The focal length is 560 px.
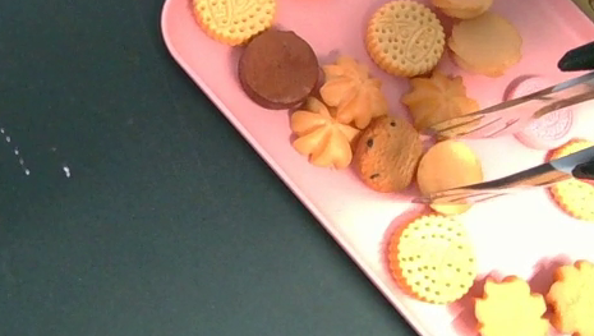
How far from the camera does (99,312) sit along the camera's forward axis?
27.6 centimetres

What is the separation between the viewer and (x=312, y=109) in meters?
0.312

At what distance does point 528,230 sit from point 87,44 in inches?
10.79

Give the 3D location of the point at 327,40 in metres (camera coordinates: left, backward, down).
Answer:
(-0.017, -0.332, -0.076)

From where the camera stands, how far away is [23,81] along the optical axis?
0.287m

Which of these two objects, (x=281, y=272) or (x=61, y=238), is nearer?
(x=61, y=238)

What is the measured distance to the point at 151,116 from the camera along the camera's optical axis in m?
0.301

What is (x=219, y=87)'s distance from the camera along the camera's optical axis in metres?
0.309

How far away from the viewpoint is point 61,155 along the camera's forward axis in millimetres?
285

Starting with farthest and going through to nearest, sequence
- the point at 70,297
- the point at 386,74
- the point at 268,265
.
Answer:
the point at 386,74 → the point at 268,265 → the point at 70,297

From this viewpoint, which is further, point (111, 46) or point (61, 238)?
point (111, 46)

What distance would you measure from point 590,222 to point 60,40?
325 millimetres

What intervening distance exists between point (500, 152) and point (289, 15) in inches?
5.82

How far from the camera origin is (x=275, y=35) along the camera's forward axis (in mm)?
307

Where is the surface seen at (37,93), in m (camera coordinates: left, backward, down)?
(0.142, -0.288, -0.040)

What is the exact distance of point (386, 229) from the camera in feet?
1.047

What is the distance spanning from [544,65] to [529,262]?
123 mm

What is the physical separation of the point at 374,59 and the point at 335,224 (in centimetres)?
10.0

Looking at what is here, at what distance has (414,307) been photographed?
1.028 feet

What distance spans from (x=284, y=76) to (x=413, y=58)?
0.081 meters

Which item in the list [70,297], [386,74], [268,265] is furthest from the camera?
[386,74]

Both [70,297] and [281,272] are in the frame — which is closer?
[70,297]

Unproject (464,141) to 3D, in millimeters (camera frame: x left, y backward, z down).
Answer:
(-95, -335, -16)
